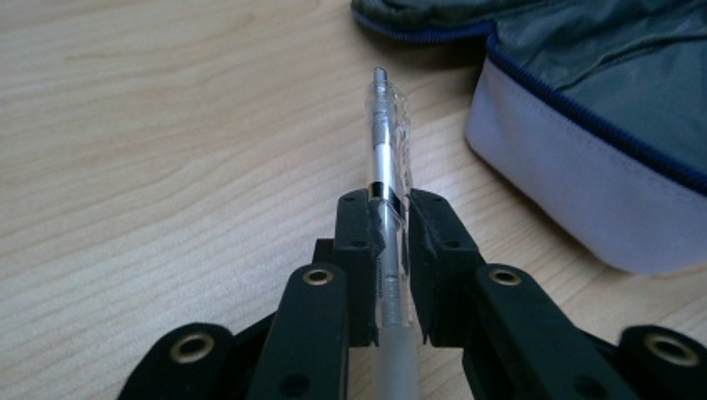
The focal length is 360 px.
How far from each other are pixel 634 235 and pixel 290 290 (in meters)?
0.113

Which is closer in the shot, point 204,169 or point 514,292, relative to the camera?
point 514,292

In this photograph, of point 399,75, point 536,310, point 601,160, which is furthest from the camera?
point 399,75

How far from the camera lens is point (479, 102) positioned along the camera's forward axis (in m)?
0.158

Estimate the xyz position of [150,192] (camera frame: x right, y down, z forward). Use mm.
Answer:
(-81, -3, 143)

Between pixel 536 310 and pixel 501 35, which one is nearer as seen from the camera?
pixel 536 310

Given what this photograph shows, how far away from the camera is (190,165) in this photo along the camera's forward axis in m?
0.151

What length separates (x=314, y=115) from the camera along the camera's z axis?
6.71 inches

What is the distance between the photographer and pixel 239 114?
169mm

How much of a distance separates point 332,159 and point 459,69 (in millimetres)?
93

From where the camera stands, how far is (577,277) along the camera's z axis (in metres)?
0.133

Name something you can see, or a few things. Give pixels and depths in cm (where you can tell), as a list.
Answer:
- clear pen [387, 140]
- case [602, 125]: 11.0 cm

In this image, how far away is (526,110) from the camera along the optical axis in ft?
0.434

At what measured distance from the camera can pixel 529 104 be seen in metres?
0.131

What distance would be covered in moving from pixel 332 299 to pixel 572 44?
197mm

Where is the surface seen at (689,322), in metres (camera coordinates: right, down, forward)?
(0.117, 0.043, 0.126)

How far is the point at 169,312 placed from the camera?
0.390ft

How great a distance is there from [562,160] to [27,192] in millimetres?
201
